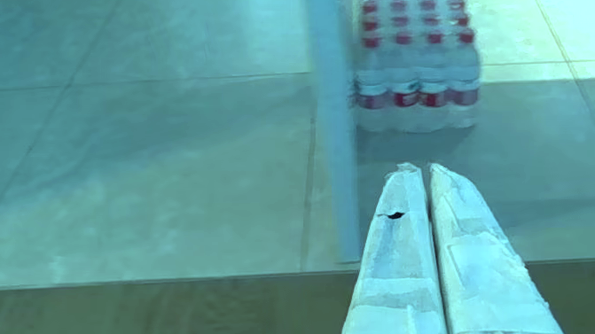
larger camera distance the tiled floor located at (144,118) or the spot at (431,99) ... the tiled floor located at (144,118)
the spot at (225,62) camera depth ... 4.8 ft
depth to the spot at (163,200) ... 3.7 ft
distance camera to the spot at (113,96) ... 4.6 ft
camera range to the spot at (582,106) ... 3.9 ft
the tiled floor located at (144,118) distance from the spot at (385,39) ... 1.8 ft
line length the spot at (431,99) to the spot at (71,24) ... 3.5 ft
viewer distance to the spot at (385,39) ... 3.6 ft
